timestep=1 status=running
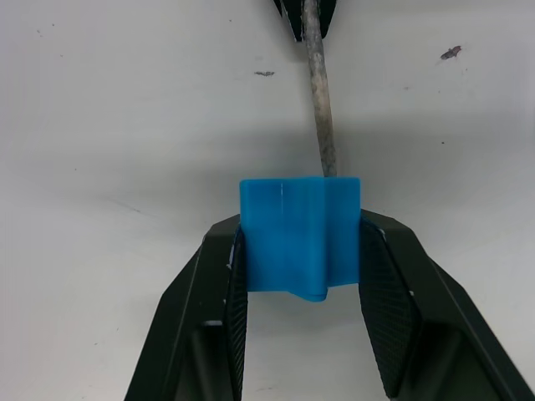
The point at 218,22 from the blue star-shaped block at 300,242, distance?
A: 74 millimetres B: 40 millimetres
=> A
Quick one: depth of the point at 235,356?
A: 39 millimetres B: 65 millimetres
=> B
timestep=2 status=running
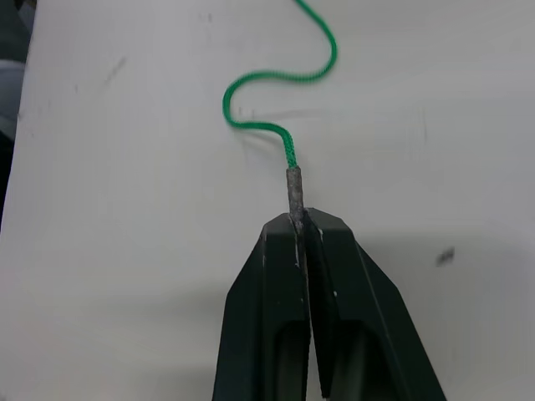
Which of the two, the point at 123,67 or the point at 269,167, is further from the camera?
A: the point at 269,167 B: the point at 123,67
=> B
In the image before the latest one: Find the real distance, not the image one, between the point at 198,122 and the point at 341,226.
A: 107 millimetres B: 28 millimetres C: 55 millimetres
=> C
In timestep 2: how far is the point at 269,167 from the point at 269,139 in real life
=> 12 millimetres
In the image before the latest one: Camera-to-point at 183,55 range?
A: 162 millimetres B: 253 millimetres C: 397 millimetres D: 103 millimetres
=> D
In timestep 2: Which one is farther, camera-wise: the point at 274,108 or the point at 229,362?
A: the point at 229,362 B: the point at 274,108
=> B
